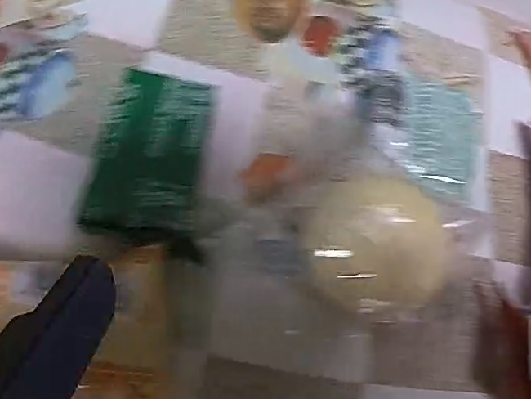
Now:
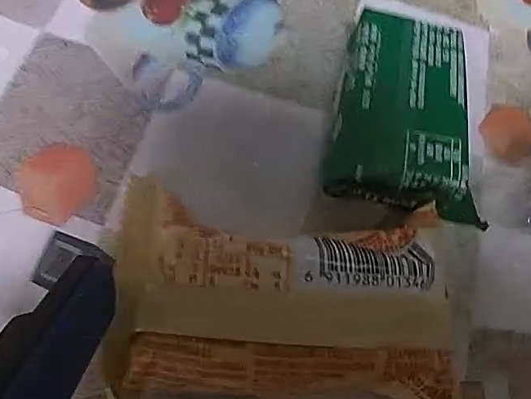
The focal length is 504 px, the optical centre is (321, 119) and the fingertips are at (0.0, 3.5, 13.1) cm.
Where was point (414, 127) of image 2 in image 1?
[143, 175]
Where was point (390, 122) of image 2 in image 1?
[126, 170]
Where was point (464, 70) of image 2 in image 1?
[213, 123]
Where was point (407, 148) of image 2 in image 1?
[134, 194]
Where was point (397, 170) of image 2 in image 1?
[124, 213]
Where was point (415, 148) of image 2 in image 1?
[141, 194]
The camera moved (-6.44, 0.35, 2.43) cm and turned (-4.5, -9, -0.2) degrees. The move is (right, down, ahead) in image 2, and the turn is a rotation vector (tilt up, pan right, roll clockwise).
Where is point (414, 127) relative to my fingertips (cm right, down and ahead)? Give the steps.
Match in image 1: (143, 175)
Lens distortion: small
Without the rotation = (143, 175) rotated by (4.5, 9, 0.2) degrees = (229, 133)
Shift in x = 229 − 414 = -185 px
Pixels from centre = 229 − 321 = -92 px
Depth = (focal length × move right − pixels from centre × move ahead) / shift = (504 × (-6.44) − (-92) × 2.43) / (-185) = (-3245.76 − (-223.56)) / (-185) = -3022.2 / (-185) = 16.3 cm
Right of the camera = (x − centre x) × depth / focal length = (414 − 321) × 16.3 / 504 = 3.0 cm
Down from the camera = (y − centre y) × depth / focal length = (127 − 119) × 16.3 / 504 = 0.3 cm
Offset = (right, down, depth) − fingertips = (3.0, 0.3, 16.3) − (0.0, 3.5, 13.1) = (3.0, -3.2, 3.2) cm
Between the fingers? no
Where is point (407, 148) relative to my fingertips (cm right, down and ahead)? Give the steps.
Match in image 1: (134, 194)
Lens distortion: large, but it mostly cancels out here
Without the rotation = (134, 194) rotated by (4.5, 9, 0.2) degrees = (221, 151)
Shift in x = 221 − 407 = -186 px
Pixels from centre = 221 − 321 = -100 px
Depth = (focal length × move right − pixels from centre × move ahead) / shift = (504 × (-6.44) − (-100) × 2.43) / (-186) = (-3245.76 − (-243)) / (-186) = -3002.76 / (-186) = 16.1 cm
Right of the camera = (x − centre x) × depth / focal length = (407 − 321) × 16.1 / 504 = 2.7 cm
Down from the camera = (y − centre y) × depth / focal length = (148 − 119) × 16.1 / 504 = 0.9 cm
Offset = (right, down, depth) − fingertips = (2.7, 0.9, 16.1) − (0.0, 3.5, 13.1) = (2.7, -2.6, 3.0) cm
Between the fingers? no
